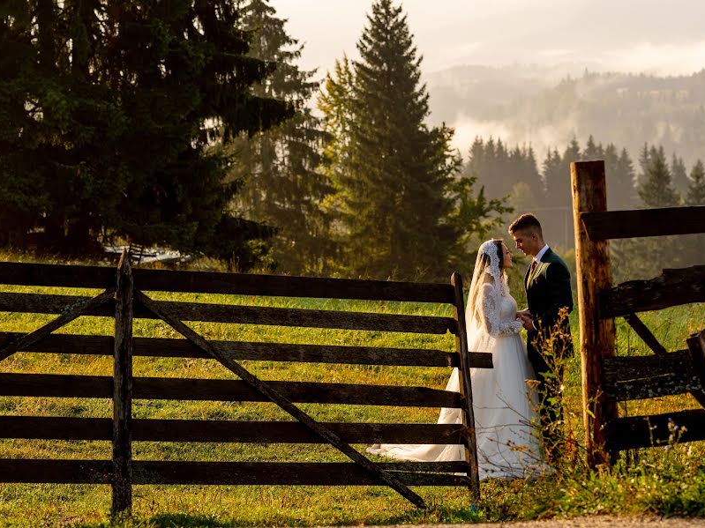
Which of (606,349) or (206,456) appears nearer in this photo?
(606,349)

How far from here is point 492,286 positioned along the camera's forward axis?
25.9 feet

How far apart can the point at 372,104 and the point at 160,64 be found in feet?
72.8

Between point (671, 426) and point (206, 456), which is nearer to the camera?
point (671, 426)

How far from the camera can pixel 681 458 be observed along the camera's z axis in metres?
5.78

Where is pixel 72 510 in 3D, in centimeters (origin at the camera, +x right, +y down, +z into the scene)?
(-223, 197, 624)

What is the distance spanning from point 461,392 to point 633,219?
6.82 ft

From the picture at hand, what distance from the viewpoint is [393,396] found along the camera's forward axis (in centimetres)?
657

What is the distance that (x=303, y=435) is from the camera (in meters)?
6.29

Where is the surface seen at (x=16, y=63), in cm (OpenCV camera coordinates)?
(-803, -481, 1869)

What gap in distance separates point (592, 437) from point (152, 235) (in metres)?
15.0

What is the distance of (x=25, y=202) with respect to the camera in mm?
18047

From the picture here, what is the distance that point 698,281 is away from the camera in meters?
5.92

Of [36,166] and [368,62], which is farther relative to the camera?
[368,62]

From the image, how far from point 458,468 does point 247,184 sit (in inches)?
1363

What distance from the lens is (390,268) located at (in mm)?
38290

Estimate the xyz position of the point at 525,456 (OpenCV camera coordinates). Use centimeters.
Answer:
(167, 186, 747)

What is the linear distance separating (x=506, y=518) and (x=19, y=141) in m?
16.4

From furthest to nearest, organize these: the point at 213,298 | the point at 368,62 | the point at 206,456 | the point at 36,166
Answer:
1. the point at 368,62
2. the point at 36,166
3. the point at 213,298
4. the point at 206,456

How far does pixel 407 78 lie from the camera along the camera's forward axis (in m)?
41.6

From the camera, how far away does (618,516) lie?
4.92 metres

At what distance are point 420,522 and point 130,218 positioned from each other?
50.4 feet

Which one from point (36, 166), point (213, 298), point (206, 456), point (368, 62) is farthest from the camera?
point (368, 62)
